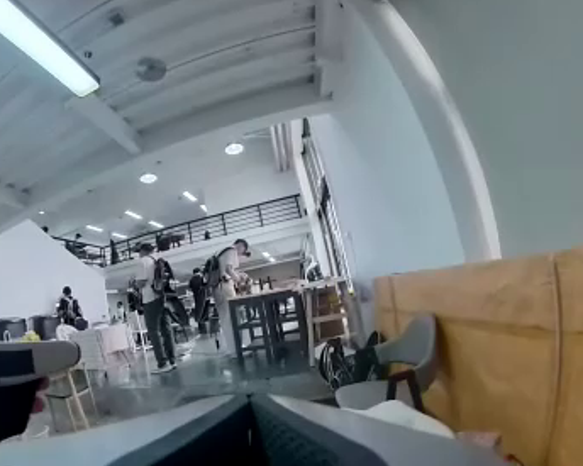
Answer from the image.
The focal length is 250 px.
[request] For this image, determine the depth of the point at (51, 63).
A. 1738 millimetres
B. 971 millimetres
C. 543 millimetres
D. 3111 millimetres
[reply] B. 971 millimetres
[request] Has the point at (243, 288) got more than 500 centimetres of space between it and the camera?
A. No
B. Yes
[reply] A. No
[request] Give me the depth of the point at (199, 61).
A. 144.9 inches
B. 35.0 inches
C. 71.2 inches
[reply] C. 71.2 inches
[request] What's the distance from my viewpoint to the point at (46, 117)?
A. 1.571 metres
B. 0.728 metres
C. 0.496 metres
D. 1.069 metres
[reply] A. 1.571 metres
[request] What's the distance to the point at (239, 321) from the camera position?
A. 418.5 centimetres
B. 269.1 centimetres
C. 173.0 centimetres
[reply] B. 269.1 centimetres
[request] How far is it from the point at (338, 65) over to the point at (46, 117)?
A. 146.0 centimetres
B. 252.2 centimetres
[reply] B. 252.2 centimetres
